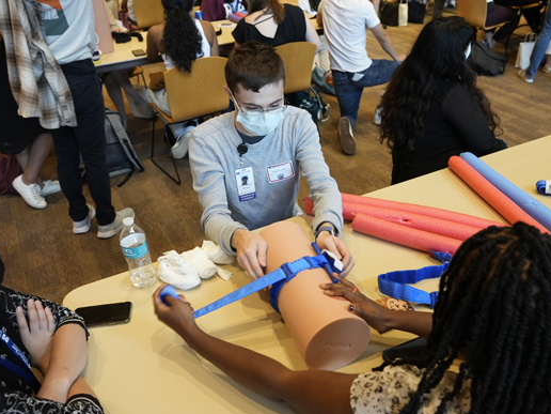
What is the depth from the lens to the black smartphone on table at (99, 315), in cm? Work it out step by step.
Edges: (75, 311), (131, 304)
True size across the line of sight ≈ 15.2 cm
Size in the image = √((131 − 75)² + (311 − 304)²) = 56 px
Focal length ≈ 470 px
Distance = focal length × true size / size in the image = 470 × 15.2 / 56 = 127.6 cm
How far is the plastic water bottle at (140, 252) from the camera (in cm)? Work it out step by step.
Edges: (126, 217), (146, 287)
True size across the line of sight ≈ 21.0 cm
Size in the image = √((146 − 126)² + (287 − 217)²) = 73 px
Distance = focal length × true size / size in the image = 470 × 21.0 / 73 = 135.2 cm
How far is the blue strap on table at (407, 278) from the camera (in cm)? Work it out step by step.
Edges: (377, 276), (438, 294)
True size across the line of sight ≈ 17.5 cm
Size in the image = √((438 − 377)² + (294 − 276)²) = 64 px
Distance = focal length × true size / size in the image = 470 × 17.5 / 64 = 128.5 cm
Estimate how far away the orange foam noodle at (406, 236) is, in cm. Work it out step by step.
Edges: (351, 221), (456, 250)
True size across the line of sight ≈ 33.7 cm
Size in the image = √((456 − 351)² + (250 − 221)²) = 109 px
Distance = focal length × true size / size in the image = 470 × 33.7 / 109 = 145.3 cm
